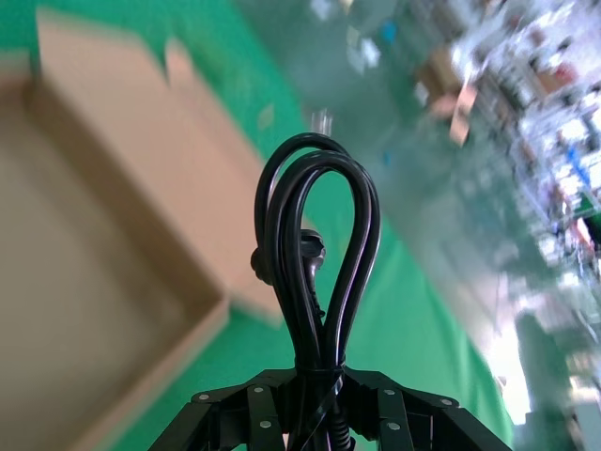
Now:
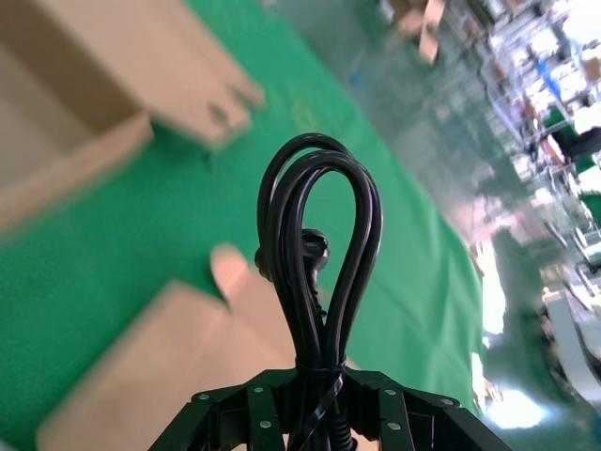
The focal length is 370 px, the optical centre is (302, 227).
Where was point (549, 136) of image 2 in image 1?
[579, 220]
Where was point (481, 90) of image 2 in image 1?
[509, 170]
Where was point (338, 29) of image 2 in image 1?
[374, 108]
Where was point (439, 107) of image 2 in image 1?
[466, 182]
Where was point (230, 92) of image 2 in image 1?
hidden
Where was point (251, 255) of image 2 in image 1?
hidden
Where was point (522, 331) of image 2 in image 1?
[547, 432]
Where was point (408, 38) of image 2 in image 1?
[441, 119]
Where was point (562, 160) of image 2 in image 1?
[591, 246]
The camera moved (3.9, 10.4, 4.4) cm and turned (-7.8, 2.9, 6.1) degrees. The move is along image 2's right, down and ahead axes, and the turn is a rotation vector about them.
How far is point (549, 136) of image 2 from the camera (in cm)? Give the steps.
In image 1: (579, 220)
Lens distortion: small
With the camera's turn undone = (579, 220) rotated by (7.8, -2.9, -6.1) degrees = (550, 142)
Disparity in y = 142 - 136 = 6 px, too small to triangulate
Estimated depth ≈ 540.2 cm
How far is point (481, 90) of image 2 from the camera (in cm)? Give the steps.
In image 1: (509, 170)
Lens distortion: small
With the camera's turn undone = (509, 170) rotated by (7.8, -2.9, -6.1) degrees = (482, 98)
Disparity in y = 98 - 90 = 8 px, too small to triangulate
Estimated depth ≈ 542.1 cm
